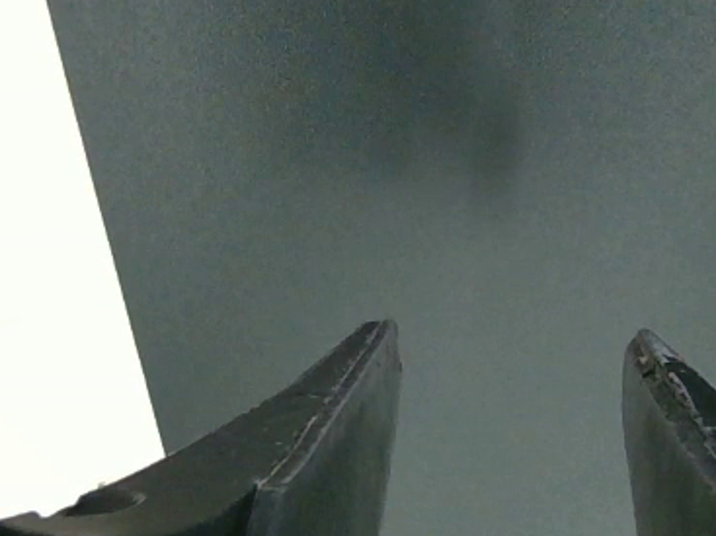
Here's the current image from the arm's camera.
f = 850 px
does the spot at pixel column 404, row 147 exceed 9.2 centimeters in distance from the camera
Yes.

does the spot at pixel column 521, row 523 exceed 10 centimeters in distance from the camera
Yes.

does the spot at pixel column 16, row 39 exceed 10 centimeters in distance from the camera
Yes.

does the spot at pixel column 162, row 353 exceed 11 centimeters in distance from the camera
Yes.

